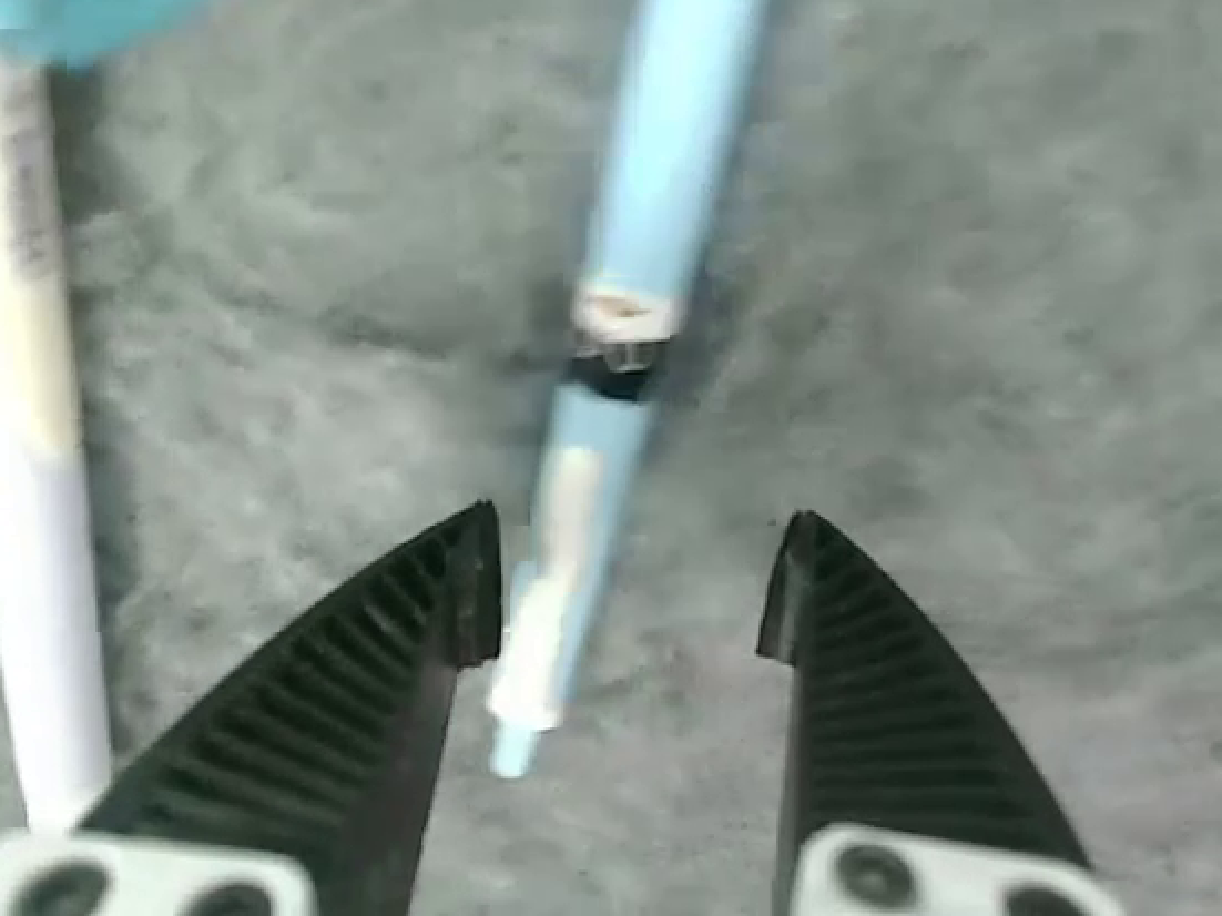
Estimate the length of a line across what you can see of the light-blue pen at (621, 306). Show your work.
True span ~ 1.3 cm
Opposite edges: (576, 295), (681, 321)
Apparent span = sqrt((681 - 576)**2 + (321 - 295)**2) = 108 px
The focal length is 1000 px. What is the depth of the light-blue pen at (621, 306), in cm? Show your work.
Depth = focal length * true span / apparent span = 1000 * 1.3 / 108 = 12.0 cm
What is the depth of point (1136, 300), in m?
0.121
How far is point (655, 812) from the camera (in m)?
0.159
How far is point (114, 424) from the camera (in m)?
0.132
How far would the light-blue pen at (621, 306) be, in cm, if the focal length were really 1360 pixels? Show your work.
Depth = focal length * true span / apparent span = 1360 * 1.3 / 108 = 16.4 cm
